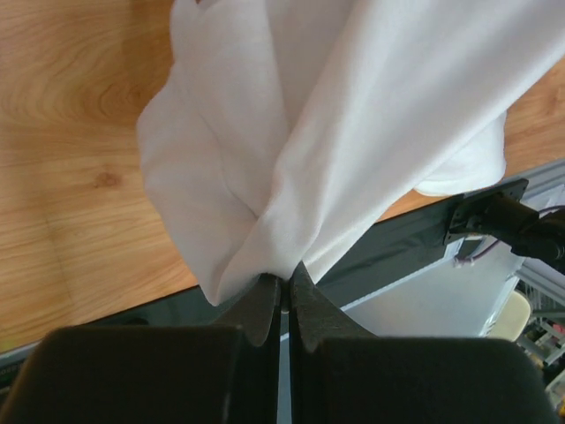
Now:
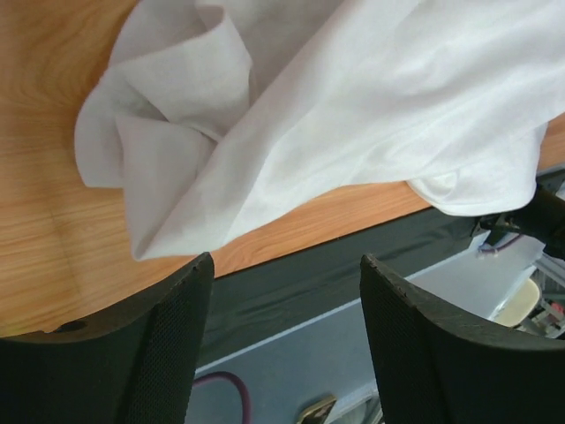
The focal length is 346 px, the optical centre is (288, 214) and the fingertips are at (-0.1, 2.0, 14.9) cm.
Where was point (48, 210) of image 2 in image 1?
[43, 217]
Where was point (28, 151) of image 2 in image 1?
[28, 163]
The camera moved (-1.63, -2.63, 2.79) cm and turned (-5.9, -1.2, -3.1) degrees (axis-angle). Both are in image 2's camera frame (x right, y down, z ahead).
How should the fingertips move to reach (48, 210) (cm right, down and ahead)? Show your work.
In image 1: (43, 217)
Lens distortion: small
Without the rotation = (43, 217) rotated by (5.9, 1.2, 3.1) degrees = (53, 169)
Parallax in y = 169 - 210 = -41 px
Pixels from centre = 169 - 214 = -45 px
Depth = (focal length * move down - pixels from centre * move ahead) / parallax = (346 * (-2.63) - (-45) * 2.79) / (-41) = (-909.98 - (-125.55)) / (-41) = -784.43 / (-41) = 19.1 cm
Right of the camera: about -13.5 cm
Down from the camera: about -0.2 cm
Offset = (right, down, depth) - fingertips = (-13.5, -0.2, 19.1) - (-0.1, 2.0, 14.9) = (-13.4, -2.2, 4.2) cm
Between the fingers? no
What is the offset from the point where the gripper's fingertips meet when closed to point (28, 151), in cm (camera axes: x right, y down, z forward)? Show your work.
In image 1: (28, 163)
Lens distortion: small
Without the rotation = (28, 163) rotated by (5.9, 1.2, 3.1) degrees = (38, 113)
Parallax in y = 113 - 151 = -38 px
Pixels from centre = 113 - 214 = -101 px
Depth = (focal length * move down - pixels from centre * move ahead) / parallax = (346 * (-2.63) - (-101) * 2.79) / (-38) = (-909.98 - (-281.79)) / (-38) = -628.19 / (-38) = 16.5 cm
Right of the camera: about -12.6 cm
Down from the camera: about -3.1 cm
Offset = (right, down, depth) - fingertips = (-12.6, -3.1, 16.5) - (-0.1, 2.0, 14.9) = (-12.5, -5.1, 1.6) cm
Between the fingers? no
